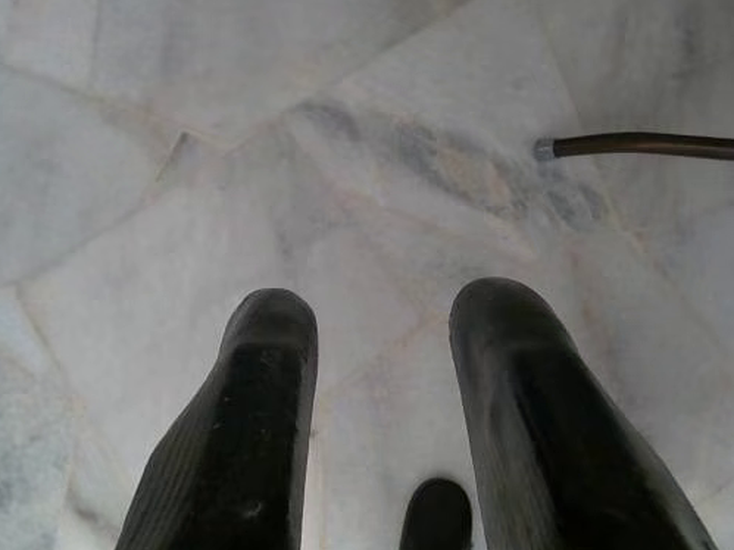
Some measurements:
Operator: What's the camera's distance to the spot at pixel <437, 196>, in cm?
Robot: ~70.7 cm
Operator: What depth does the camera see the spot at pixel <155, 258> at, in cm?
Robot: ~70.6 cm
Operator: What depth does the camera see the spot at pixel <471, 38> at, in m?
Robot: ~0.755 m
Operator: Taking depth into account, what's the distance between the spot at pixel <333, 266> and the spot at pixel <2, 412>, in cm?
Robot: ~41.3 cm
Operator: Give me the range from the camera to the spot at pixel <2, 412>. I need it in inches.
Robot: ~26.4 in
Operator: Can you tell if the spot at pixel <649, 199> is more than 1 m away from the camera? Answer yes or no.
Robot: No
